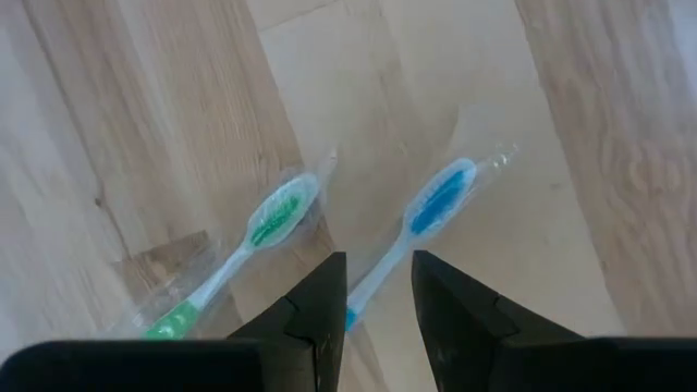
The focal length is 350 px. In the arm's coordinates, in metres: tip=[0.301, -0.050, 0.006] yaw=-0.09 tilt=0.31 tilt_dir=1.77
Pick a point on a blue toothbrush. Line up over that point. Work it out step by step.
Blue toothbrush: at (433, 209)
Where the gripper would land: (383, 249)
Gap right in the picture ≈ 0.018 m
Gap up in the picture ≈ 0.015 m
Picture right, in the arm's axes = (cos(yaw), sin(yaw)) = (cos(-0.09), sin(-0.09)) = (0.996, -0.090)
Picture up, in the arm's axes = (-sin(yaw), cos(yaw)) = (0.090, 0.996)
Move = gap right * picture right + gap up * picture up = 0.018 * (0.996, -0.090) + 0.015 * (0.090, 0.996) = (0.019, 0.013) m
New position = tip + move = (0.301, -0.050) + (0.019, 0.013) = (0.320, -0.037) m
Distance to move = sqrt(0.019^2 + 0.013^2) = 0.023 m
Lined up already (within 0.02 m)? 0.023 >= 0.02, so no
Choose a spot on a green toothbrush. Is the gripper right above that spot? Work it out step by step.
Green toothbrush: at (272, 223)
Where the gripper would land: (383, 249)
Gap right in the picture ≈ -0.038 m
Gap up in the picture ≈ 0.010 m
Picture right, in the arm's axes = (cos(yaw), sin(yaw)) = (cos(-0.09), sin(-0.09)) = (0.996, -0.090)
Picture up, in the arm's axes = (-sin(yaw), cos(yaw)) = (0.090, 0.996)
Move = gap right * picture right + gap up * picture up = -0.038 * (0.996, -0.090) + 0.010 * (0.090, 0.996) = (-0.037, 0.013) m
New position = tip + move = (0.301, -0.050) + (-0.037, 0.013) = (0.264, -0.037) m
Distance to move = sqrt((-0.037)^2 + 0.013^2) = 0.039 m
Lined up (within 0.02 m)? 0.039 >= 0.02, so no
